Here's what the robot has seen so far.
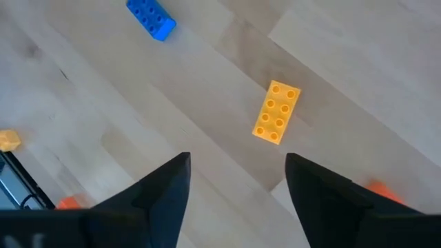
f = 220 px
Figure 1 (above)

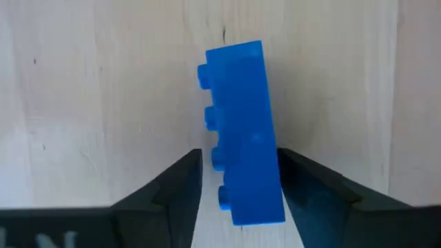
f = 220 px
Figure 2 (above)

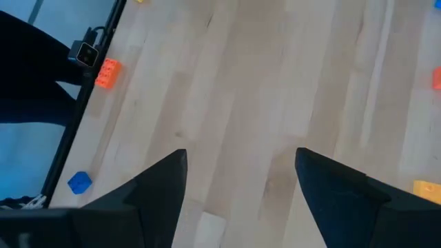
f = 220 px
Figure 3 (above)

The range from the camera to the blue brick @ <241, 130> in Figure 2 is 7.5 centimetres.
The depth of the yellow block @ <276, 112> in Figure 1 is 25.0 centimetres.
